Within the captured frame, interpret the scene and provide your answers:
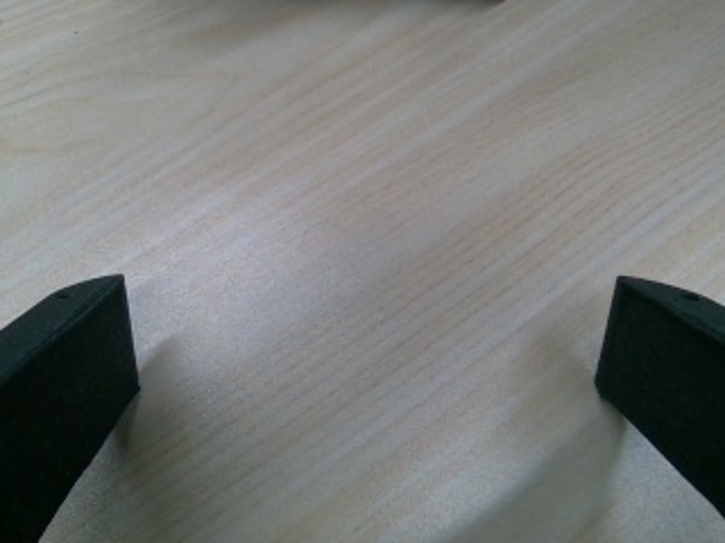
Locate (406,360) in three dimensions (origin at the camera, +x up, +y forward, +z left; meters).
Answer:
(-0.018, 0.098, -0.008)

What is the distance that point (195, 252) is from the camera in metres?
0.10

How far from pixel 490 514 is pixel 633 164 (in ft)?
0.30

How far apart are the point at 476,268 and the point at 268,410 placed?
53mm

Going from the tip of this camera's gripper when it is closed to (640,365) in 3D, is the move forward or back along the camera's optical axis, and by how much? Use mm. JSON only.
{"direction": "back", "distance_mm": 31}

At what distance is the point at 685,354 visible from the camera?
0.07 meters

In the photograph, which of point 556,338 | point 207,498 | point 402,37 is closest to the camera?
point 207,498

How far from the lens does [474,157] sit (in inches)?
4.75

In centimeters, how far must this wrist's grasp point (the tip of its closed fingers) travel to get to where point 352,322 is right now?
1.4

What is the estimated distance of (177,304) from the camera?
96 millimetres

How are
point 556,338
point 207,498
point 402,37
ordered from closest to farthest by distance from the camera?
point 207,498 < point 556,338 < point 402,37

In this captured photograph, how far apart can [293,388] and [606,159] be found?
0.09 metres

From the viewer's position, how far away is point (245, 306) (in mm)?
98

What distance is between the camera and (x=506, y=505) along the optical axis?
0.09m

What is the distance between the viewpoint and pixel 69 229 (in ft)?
0.32

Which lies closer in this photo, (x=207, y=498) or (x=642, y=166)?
(x=207, y=498)

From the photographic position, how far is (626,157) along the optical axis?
0.415 feet

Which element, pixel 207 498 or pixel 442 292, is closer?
pixel 207 498

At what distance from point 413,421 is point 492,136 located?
72mm

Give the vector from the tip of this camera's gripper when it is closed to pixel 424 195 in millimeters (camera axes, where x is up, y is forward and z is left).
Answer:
(24, 1, -13)

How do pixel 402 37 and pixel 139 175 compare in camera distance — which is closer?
pixel 139 175

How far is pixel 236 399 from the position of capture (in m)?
0.09

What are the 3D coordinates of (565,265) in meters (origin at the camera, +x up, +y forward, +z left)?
(0.001, 0.111, -0.044)

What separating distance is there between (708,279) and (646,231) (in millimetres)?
16

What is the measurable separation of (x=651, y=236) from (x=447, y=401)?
0.06 m

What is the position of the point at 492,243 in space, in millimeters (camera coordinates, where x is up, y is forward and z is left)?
(6, 112, -29)

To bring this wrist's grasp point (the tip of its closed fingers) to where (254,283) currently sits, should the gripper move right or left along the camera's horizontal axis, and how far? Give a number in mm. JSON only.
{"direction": "left", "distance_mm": 23}
